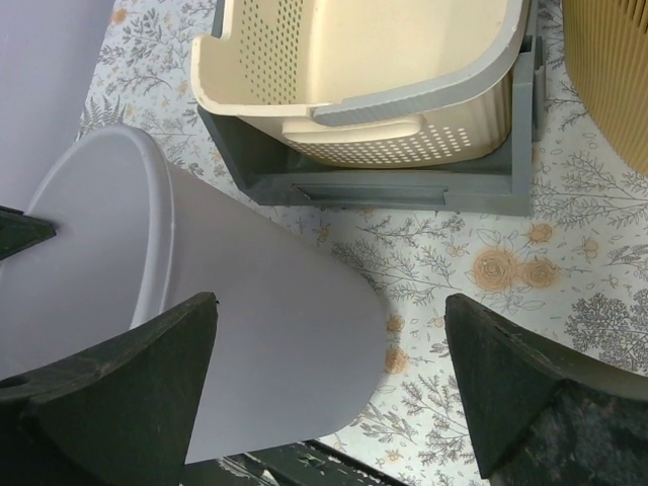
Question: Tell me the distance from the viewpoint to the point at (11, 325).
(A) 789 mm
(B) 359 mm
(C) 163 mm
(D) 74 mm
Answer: (B) 359 mm

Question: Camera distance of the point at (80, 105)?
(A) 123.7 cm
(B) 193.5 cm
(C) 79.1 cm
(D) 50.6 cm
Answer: (C) 79.1 cm

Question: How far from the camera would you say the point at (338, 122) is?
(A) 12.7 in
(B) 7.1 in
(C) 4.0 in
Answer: (A) 12.7 in

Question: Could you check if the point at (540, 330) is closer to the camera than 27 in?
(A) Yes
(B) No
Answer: (A) Yes

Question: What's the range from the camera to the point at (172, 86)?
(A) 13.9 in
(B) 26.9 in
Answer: (B) 26.9 in

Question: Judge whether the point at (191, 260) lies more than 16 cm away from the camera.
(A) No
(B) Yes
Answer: (B) Yes

